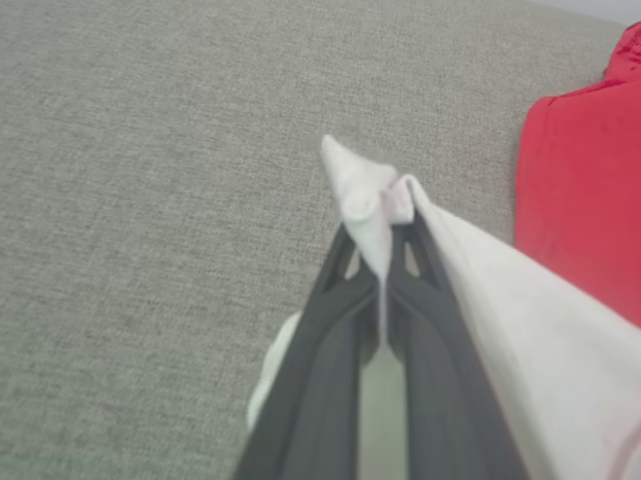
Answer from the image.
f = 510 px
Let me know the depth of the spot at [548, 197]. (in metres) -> approx. 0.191 m
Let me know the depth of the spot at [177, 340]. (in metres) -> approx. 0.153 m
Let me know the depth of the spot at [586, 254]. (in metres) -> approx. 0.175 m
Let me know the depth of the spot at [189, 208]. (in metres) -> approx. 0.180 m
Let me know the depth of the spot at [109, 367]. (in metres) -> approx. 0.148 m
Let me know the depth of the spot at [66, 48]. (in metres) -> approx. 0.230 m
